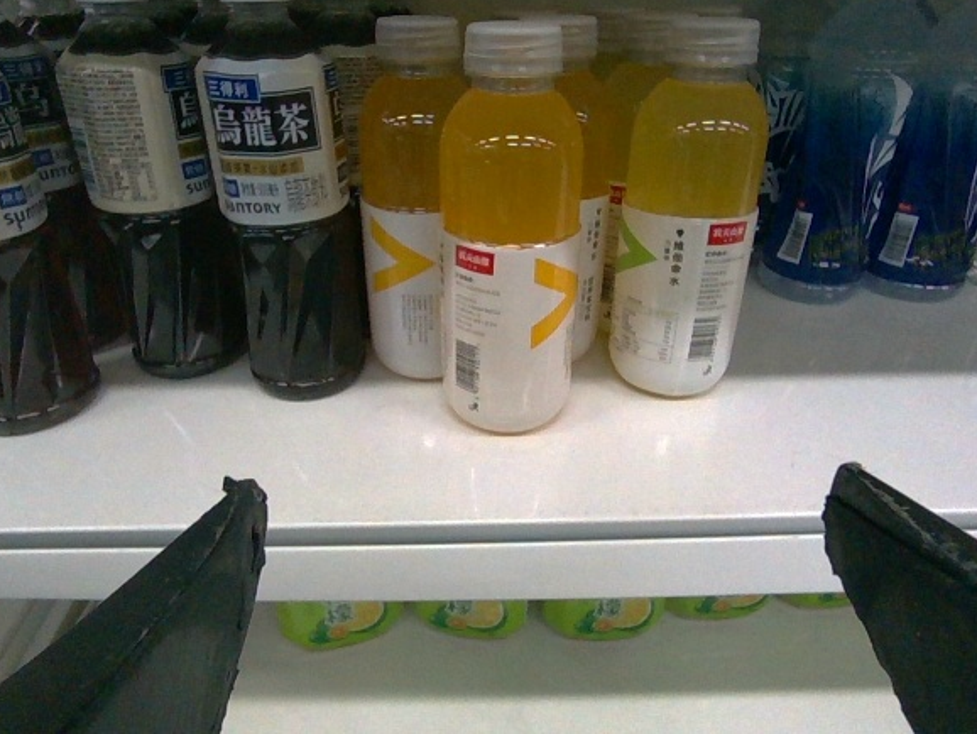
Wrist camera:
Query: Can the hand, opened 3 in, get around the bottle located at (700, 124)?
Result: yes
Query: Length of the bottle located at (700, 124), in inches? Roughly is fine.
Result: 7
